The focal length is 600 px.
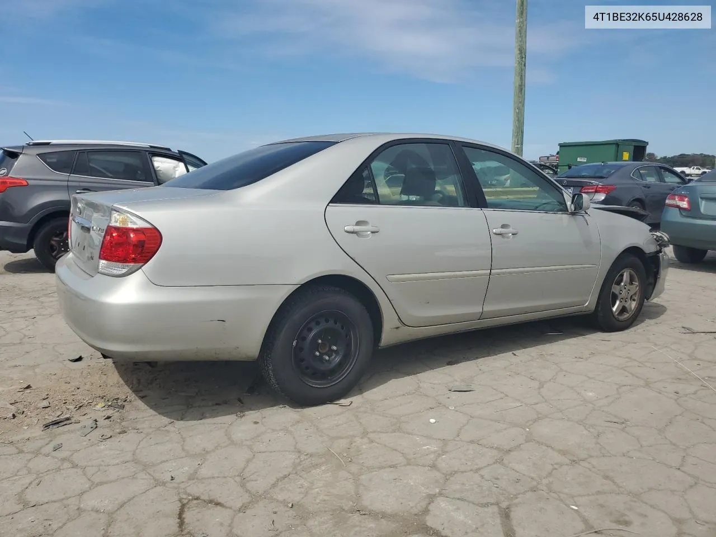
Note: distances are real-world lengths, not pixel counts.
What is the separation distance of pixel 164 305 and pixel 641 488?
91.3 inches

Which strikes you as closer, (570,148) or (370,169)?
(370,169)

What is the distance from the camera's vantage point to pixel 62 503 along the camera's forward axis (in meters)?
2.47

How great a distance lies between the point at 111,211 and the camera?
119 inches

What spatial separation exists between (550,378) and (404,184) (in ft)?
5.28

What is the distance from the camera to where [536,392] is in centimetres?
372

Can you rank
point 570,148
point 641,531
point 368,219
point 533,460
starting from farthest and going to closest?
point 570,148, point 368,219, point 533,460, point 641,531

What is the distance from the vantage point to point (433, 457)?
9.42 feet

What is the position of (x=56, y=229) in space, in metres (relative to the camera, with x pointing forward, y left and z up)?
(7.34, 3.71, 0.48)

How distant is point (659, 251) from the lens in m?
5.29

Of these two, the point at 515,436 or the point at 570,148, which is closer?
the point at 515,436

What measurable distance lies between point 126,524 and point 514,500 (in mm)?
1564

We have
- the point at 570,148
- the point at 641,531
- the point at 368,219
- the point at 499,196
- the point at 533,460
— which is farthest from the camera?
the point at 570,148

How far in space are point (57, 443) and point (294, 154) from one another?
2.03 meters

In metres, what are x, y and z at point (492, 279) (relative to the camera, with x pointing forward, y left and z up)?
(4.06, -0.91, -0.07)

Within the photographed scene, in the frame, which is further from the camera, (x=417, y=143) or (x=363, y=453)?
(x=417, y=143)

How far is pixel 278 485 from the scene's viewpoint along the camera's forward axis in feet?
8.59

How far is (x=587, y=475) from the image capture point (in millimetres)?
2709

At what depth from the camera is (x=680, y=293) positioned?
6816mm

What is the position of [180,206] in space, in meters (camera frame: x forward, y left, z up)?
(3.00, 0.89, 0.31)

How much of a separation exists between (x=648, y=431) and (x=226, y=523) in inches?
87.4

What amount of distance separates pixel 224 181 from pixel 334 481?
6.00ft

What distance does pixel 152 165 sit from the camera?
8109mm
